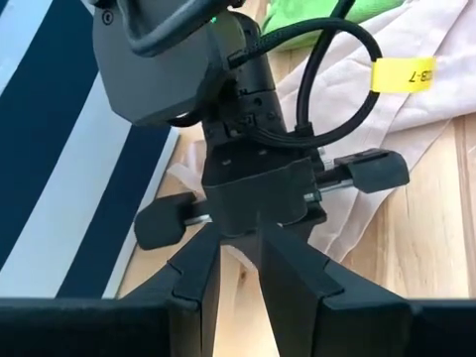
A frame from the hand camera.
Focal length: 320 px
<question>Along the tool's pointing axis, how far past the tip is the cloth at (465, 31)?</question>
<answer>Roughly 24cm.</answer>
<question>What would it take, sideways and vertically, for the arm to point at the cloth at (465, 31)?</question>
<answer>Right by 23cm and up by 9cm.</answer>
